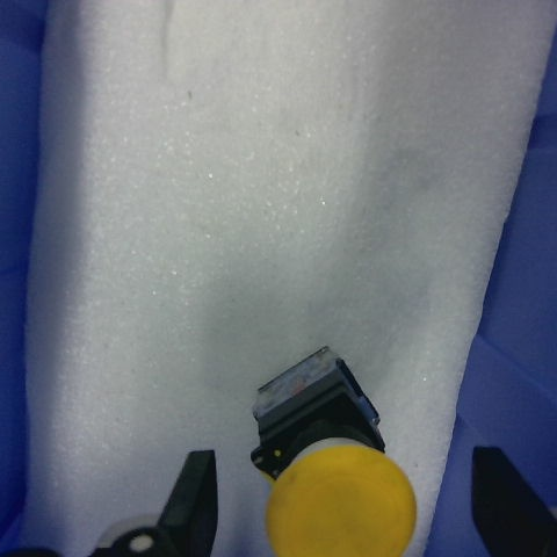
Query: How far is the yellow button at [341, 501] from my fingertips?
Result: 2.6 cm
